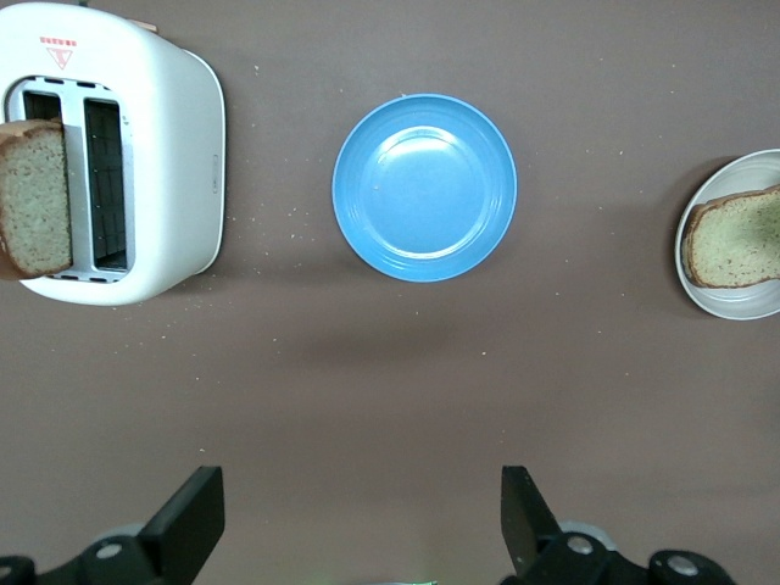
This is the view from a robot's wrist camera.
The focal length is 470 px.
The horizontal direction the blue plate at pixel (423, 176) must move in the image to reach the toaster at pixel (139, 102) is left.
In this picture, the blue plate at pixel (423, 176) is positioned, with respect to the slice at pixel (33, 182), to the right.
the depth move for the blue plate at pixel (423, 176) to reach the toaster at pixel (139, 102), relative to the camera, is closer
